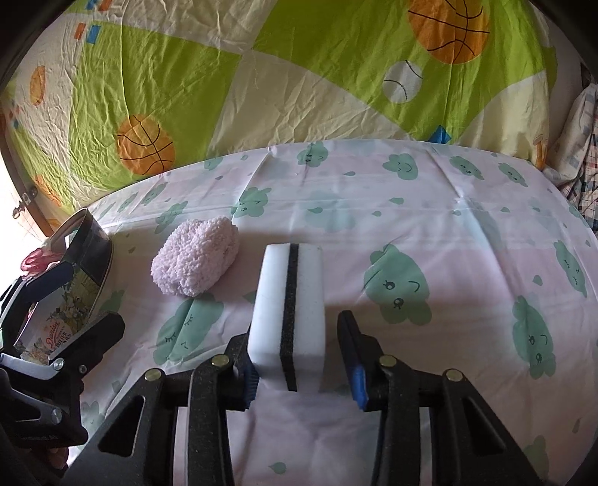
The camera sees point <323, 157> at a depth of 29 cm.
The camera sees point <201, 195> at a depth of 28 cm.
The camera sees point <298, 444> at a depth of 9 cm.
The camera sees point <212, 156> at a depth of 37 cm.
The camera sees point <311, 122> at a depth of 31 cm.
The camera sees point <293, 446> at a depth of 9 cm.
